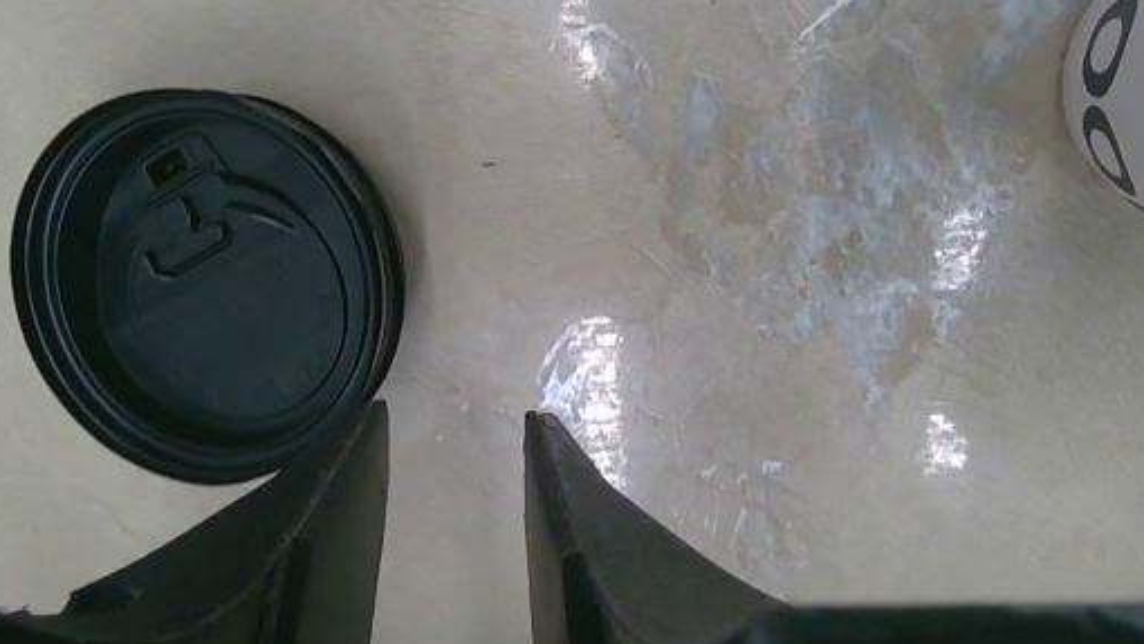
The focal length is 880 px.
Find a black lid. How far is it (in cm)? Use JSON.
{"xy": [207, 268], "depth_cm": 21.2}
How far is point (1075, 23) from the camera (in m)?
0.188
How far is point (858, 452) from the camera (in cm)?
22.2
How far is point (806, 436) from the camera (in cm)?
22.3
